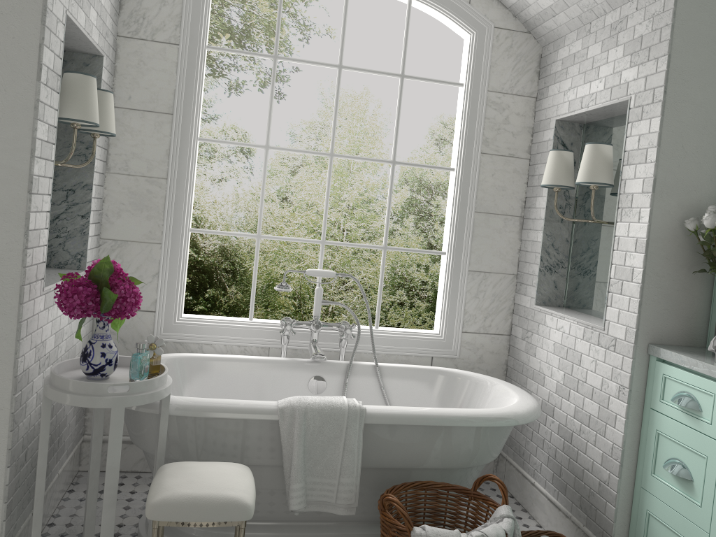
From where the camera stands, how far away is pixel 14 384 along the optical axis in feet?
7.40

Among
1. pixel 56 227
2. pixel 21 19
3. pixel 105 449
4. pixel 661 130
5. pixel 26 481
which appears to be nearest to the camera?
pixel 21 19

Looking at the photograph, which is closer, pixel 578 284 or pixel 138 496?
pixel 138 496

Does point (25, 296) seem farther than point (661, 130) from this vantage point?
No

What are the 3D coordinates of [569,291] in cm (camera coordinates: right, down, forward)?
(124, 29, 363)

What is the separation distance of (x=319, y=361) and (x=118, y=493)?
4.09ft

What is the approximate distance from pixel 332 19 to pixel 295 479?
7413 millimetres

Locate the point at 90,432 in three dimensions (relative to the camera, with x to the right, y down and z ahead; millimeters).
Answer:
(-1499, 1065, 3471)

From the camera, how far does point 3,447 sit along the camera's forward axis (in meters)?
2.26

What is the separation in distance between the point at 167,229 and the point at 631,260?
2.41 meters

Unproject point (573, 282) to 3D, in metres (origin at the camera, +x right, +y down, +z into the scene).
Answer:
(1.25, 0.23, 3.60)

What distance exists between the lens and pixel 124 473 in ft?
11.5

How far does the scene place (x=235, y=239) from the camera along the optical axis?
8.58m

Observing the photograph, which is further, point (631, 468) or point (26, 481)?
point (631, 468)

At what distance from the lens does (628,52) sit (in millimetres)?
2968

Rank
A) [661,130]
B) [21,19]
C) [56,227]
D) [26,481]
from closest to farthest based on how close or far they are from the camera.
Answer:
1. [21,19]
2. [26,481]
3. [661,130]
4. [56,227]

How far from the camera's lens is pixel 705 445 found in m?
2.38

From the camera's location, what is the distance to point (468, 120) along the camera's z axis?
379 centimetres

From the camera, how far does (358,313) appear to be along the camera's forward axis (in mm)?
8964

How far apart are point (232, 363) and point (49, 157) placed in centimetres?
144

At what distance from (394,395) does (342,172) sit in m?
5.66

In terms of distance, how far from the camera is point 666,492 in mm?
2558

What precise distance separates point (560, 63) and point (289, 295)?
5.86m
